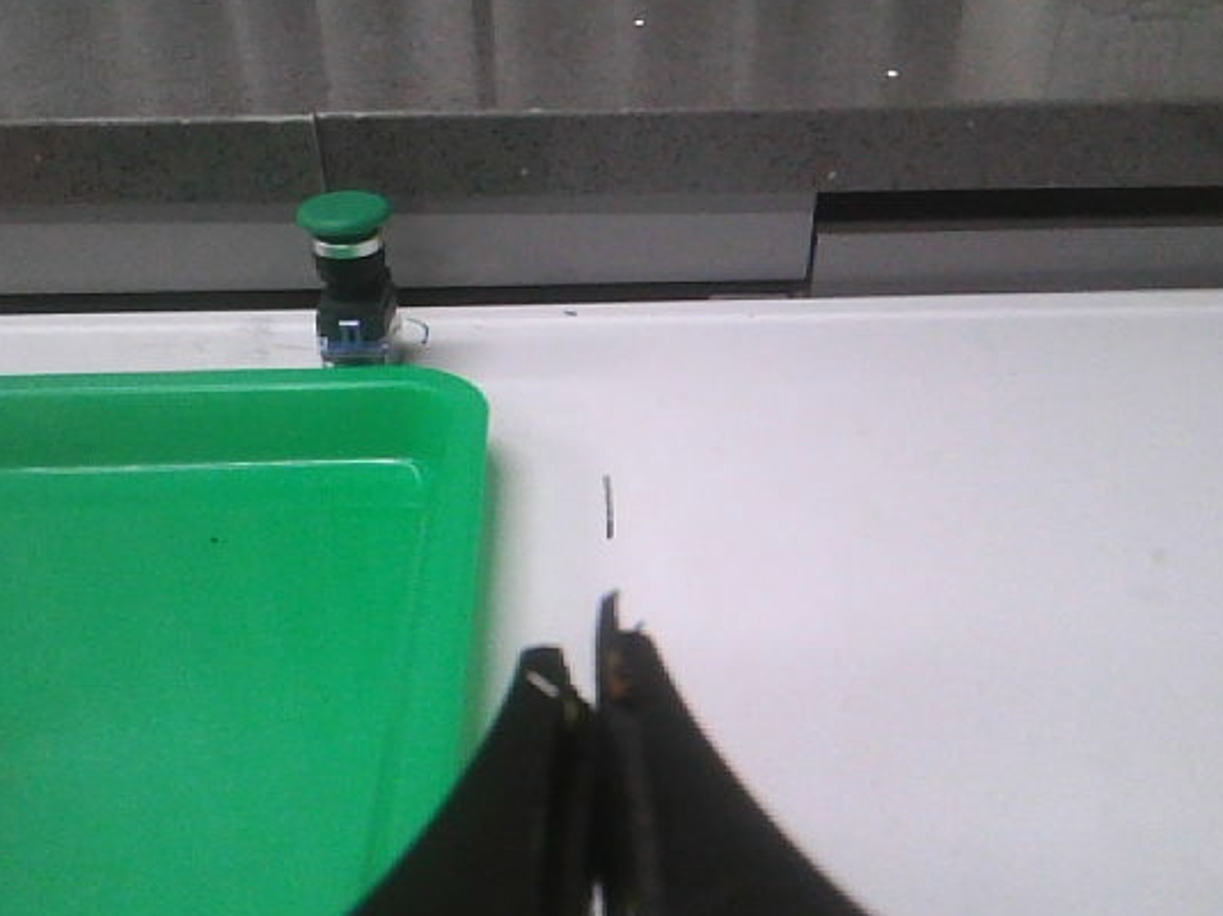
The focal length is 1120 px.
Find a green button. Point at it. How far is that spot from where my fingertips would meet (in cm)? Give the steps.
Where the fingertips would meet: pixel (599, 729), depth ≈ 11.7 cm
Green button: pixel (340, 216), depth ≈ 44.8 cm
Forward = object depth − fingertip depth = 44.8 − 11.7 = 33.1 cm
Right of the fingertips ≈ -9.4 cm
Down from the fingertips ≈ -11.3 cm
Distance = √(forward² + right² + down²) = √(33.1² + (-9.4)² + (-11.3)²) = 36.2 cm
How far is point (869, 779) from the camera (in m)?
0.300
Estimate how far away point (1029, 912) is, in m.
0.266
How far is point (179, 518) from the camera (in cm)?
39.8
